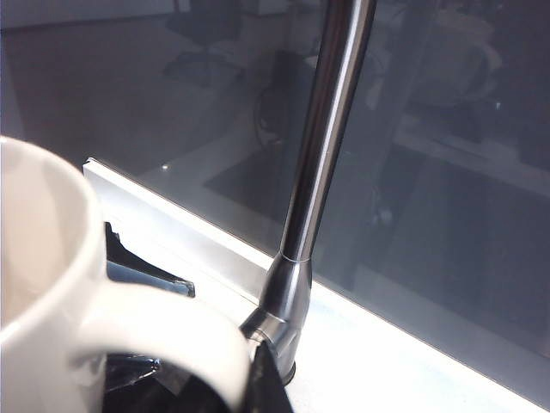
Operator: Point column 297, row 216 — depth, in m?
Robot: It's about 0.233 m away.
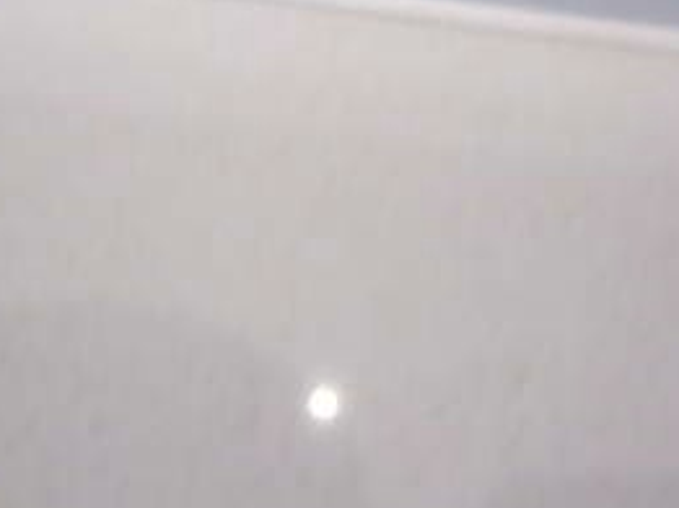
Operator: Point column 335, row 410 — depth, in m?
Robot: It's about 0.246 m away.
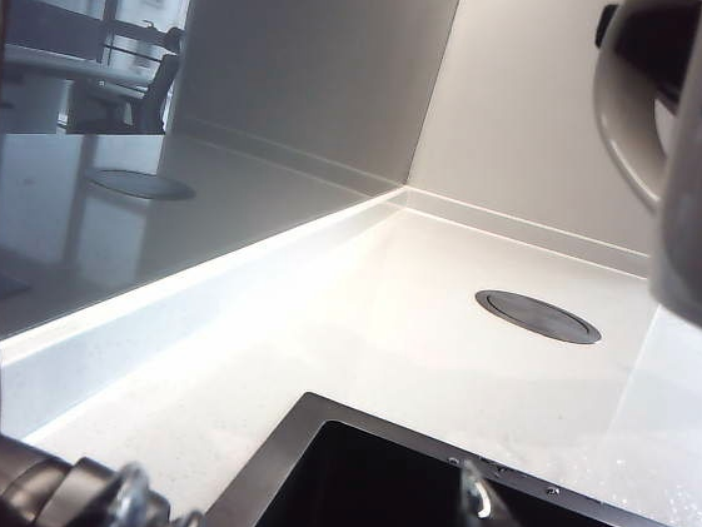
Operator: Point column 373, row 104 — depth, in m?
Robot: It's about 0.832 m away.
